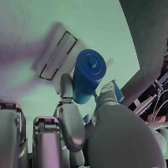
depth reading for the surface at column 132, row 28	17.5 centimeters
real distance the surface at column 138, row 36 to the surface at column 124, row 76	11.2 centimeters
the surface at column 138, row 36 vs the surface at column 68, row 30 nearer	the surface at column 68, row 30
